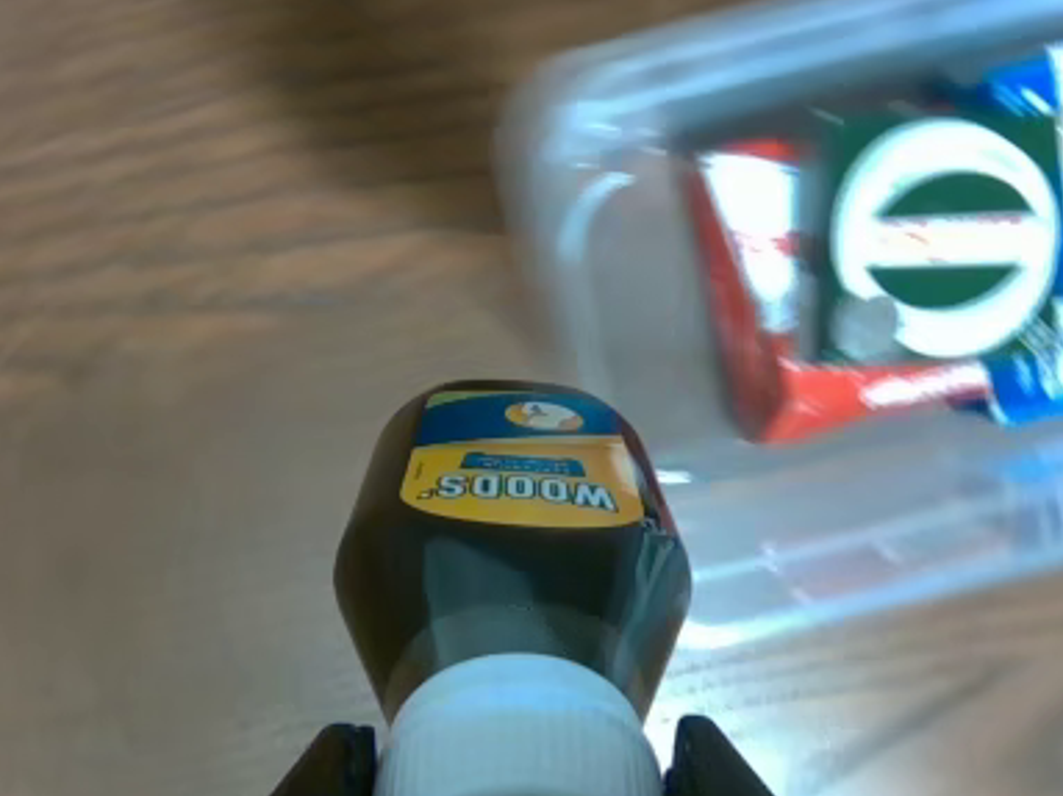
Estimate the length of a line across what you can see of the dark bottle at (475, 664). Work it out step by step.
Physical size ≈ 3.7 cm
Edge pixels: (364, 664), (664, 664)
Size in the image = 664 - 364 = 300 px
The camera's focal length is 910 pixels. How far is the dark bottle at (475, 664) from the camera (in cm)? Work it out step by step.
Depth = focal length × physical size / size in the image = 910 × 3.7 / 300 = 11.2 cm
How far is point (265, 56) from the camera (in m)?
0.274
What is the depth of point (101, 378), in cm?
28.7
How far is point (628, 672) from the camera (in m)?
0.105
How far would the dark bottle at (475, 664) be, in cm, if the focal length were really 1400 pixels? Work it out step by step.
Depth = focal length × physical size / size in the image = 1400 × 3.7 / 300 = 17.3 cm
